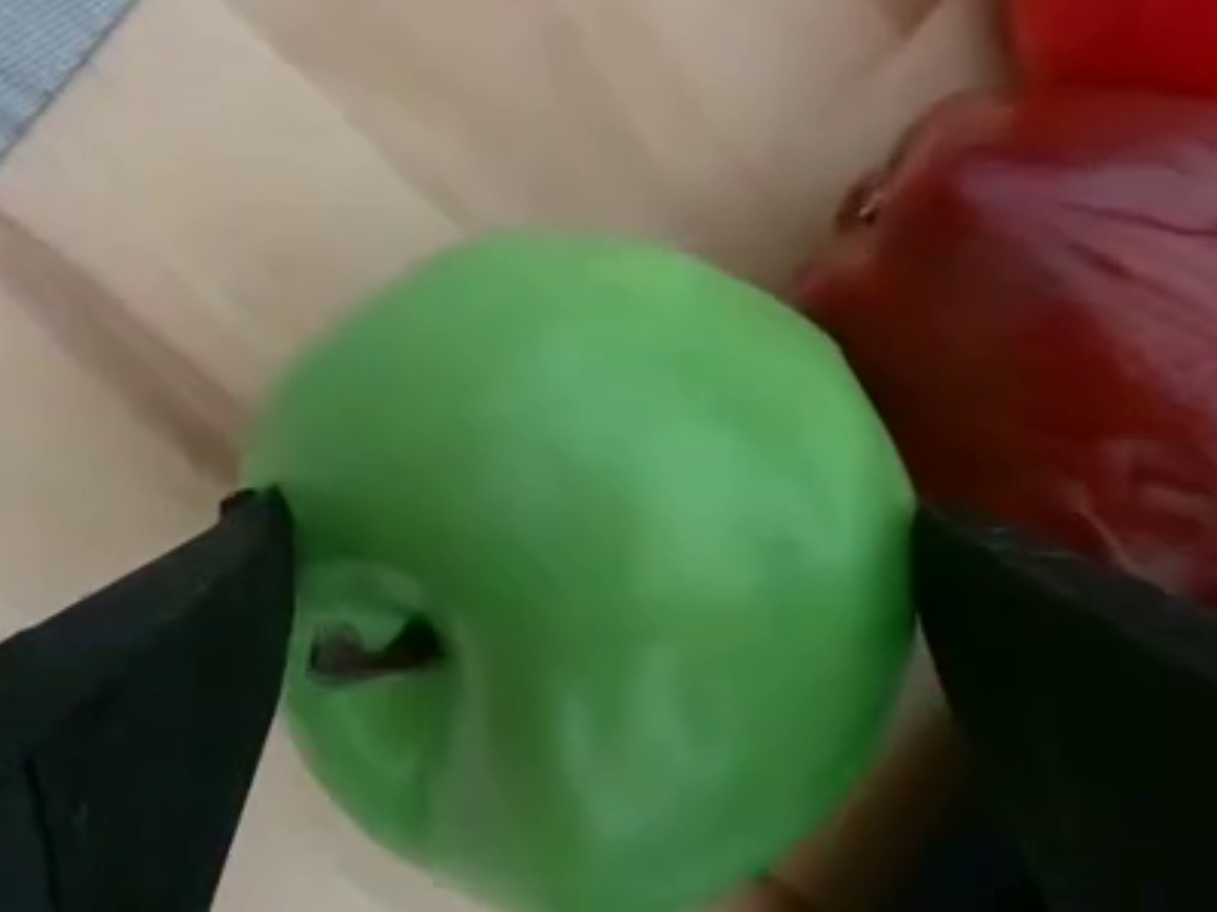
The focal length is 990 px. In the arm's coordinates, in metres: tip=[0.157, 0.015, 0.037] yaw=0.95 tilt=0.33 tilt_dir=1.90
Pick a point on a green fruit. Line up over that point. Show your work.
Green fruit: pixel (574, 452)
Where the gripper would land: (619, 538)
Error right in the image ≈ -0.008 m
Error up in the image ≈ 0.011 m
Image right, in the arm's axes = (cos(yaw), sin(yaw)) = (cos(0.95), sin(0.95)) = (0.582, 0.813)
Image up, in the arm's axes = (-sin(yaw), cos(yaw)) = (-0.813, 0.582)
Move = error right * image right + error up * image up = -0.008 * (0.582, 0.813) + 0.011 * (-0.813, 0.582) = (-0.014, 0.000) m
New position = tip + move = (0.157, 0.015) + (-0.014, 0.000) = (0.143, 0.015) m
Distance to move = sqrt((-0.014)^2 + 0.000^2) = 0.014 m
Lined up before the move (within 0.02 m)? 0.014 < 0.02, so yes
